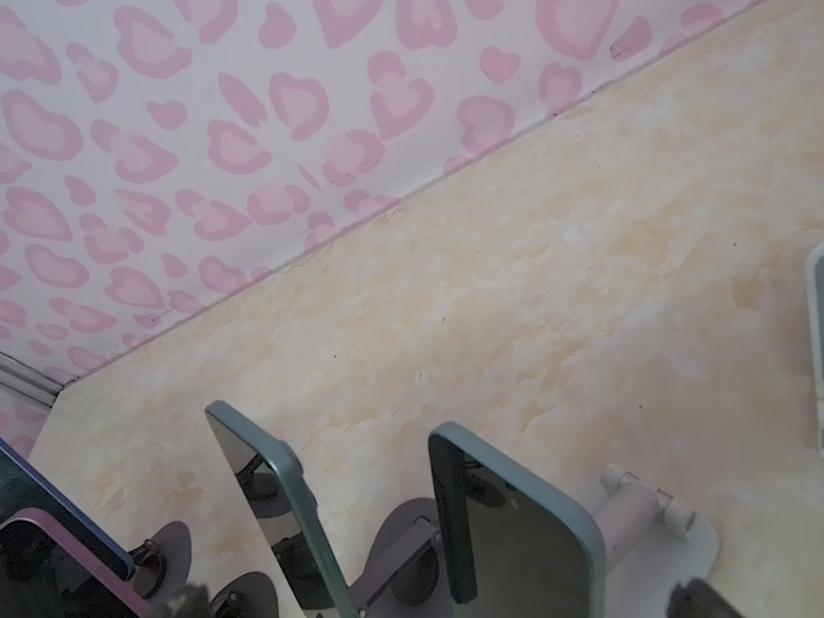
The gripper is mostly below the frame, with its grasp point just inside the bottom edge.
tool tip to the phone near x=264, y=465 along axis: 94 millimeters.
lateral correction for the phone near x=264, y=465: Left.
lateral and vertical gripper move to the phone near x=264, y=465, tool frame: Left 63 millimeters and down 52 millimeters.
